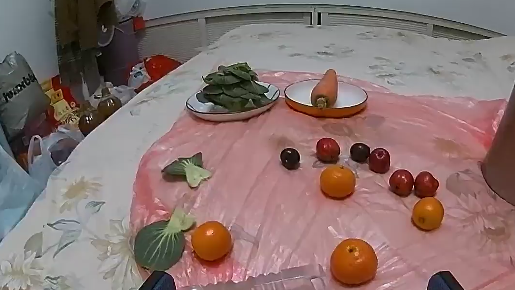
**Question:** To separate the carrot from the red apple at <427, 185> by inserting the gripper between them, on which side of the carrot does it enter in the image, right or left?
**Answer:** right

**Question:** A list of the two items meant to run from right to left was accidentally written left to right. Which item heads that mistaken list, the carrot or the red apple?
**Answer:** the carrot

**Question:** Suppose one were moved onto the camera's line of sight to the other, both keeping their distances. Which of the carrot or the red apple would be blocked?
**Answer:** the carrot

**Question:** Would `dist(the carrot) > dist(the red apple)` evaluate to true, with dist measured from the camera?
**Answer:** yes

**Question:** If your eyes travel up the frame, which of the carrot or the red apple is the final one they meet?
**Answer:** the carrot

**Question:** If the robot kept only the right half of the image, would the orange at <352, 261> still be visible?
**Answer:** yes

